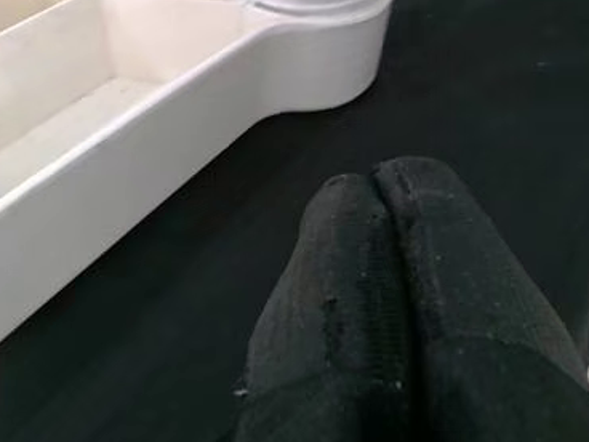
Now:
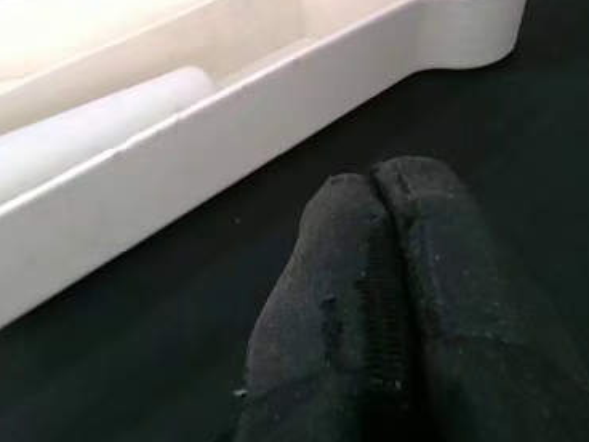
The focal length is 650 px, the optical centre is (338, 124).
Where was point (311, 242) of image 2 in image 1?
on the gripper
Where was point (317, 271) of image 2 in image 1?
on the gripper
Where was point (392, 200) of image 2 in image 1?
on the gripper
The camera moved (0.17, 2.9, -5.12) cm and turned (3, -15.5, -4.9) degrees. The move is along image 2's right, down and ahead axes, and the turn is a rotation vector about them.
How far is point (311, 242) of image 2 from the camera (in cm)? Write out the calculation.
Match in image 1: it moves with the camera, so can't triangulate
Estimated depth ≈ 7.6 cm
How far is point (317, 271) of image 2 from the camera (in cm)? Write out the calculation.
Match in image 1: it moves with the camera, so can't triangulate
Estimated depth ≈ 6.9 cm
